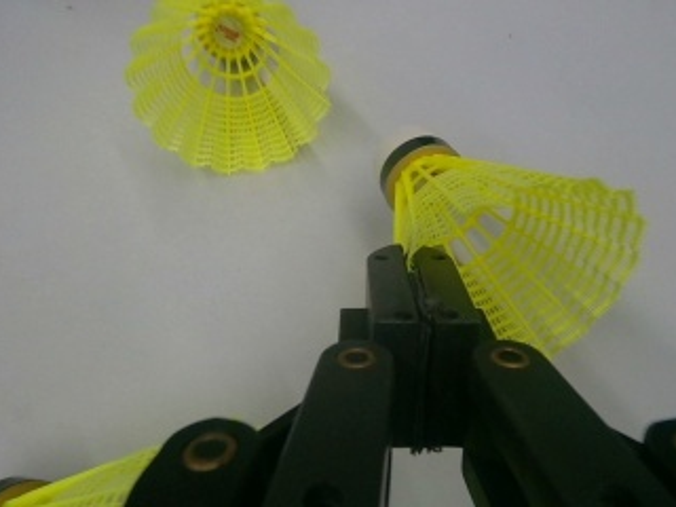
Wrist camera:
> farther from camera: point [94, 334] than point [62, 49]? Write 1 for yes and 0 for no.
0
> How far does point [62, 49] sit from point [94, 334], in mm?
Roughly 142 mm.
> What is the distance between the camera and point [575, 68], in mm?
Around 191 mm.
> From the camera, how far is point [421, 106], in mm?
The camera is 187 mm from point [421, 106].
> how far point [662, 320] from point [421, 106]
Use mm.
Roughly 117 mm in a straight line.
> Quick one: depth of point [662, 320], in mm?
I'd estimate 141 mm.
